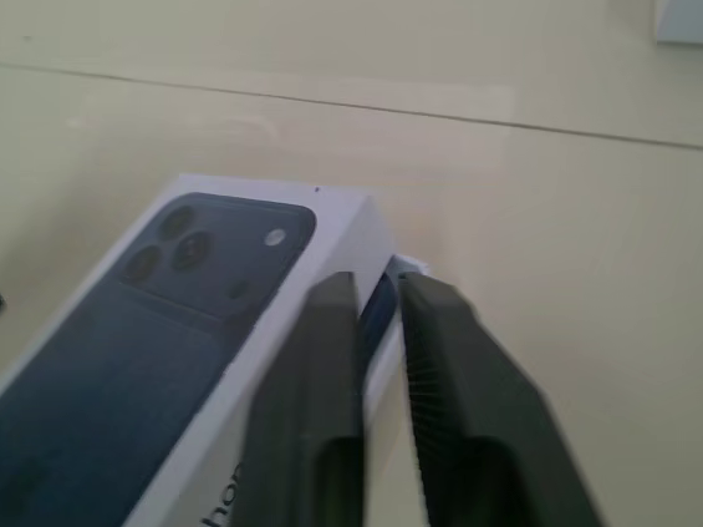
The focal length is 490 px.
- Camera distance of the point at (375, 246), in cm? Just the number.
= 13.0
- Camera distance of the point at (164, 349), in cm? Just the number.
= 11.2
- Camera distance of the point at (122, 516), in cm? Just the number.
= 8.9
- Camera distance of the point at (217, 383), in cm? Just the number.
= 9.9
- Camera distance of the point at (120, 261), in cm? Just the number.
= 14.2
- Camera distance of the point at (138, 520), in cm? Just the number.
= 8.8
